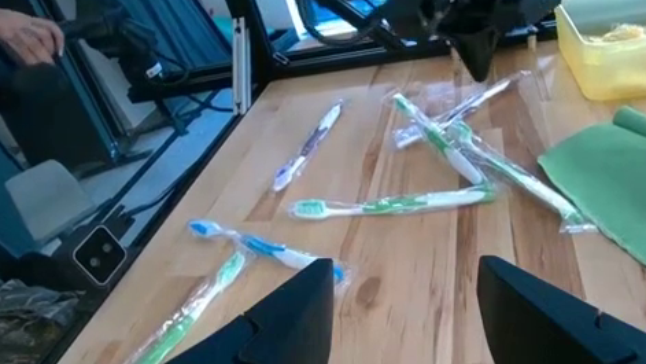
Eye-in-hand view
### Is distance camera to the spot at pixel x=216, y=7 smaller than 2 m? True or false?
False

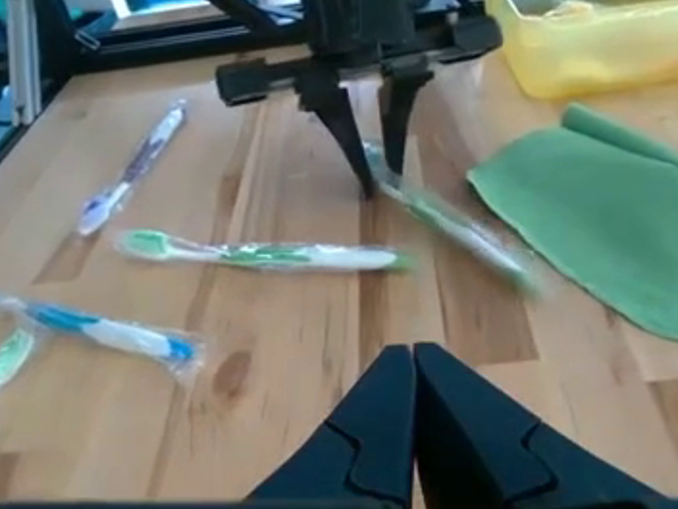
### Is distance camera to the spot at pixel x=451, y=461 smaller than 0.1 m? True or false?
True

